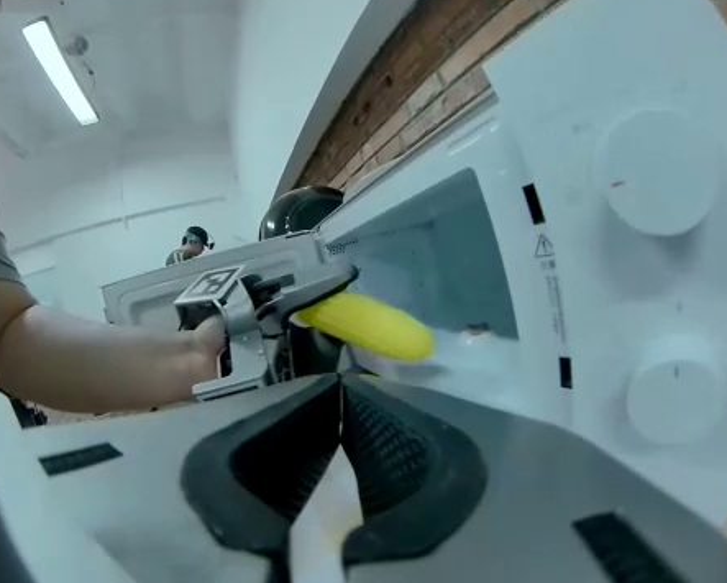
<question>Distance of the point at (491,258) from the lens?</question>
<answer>0.417 meters</answer>
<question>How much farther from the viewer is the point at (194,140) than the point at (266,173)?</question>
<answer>0.996 meters</answer>
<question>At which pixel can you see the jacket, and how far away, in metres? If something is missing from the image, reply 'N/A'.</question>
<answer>N/A</answer>
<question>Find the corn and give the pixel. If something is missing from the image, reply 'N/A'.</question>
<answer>(381,330)</answer>
